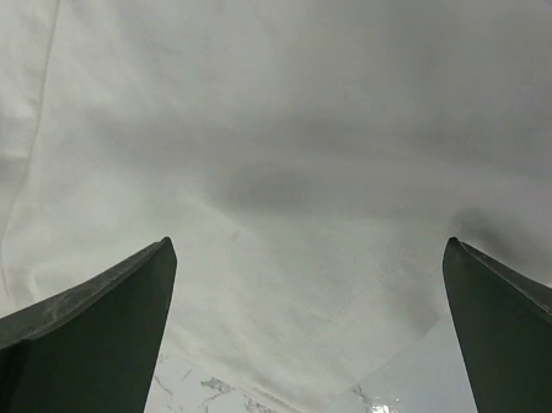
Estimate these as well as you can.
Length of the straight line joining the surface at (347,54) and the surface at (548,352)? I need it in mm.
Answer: Just about 104 mm.
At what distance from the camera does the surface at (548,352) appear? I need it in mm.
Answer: Maybe 81 mm.
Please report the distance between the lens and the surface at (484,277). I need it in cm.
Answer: 11.2 cm from the camera.
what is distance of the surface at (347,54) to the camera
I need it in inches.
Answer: Roughly 5.9 in from the viewpoint.
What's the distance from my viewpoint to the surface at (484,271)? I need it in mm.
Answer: About 112 mm.
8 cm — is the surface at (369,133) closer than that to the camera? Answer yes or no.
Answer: no
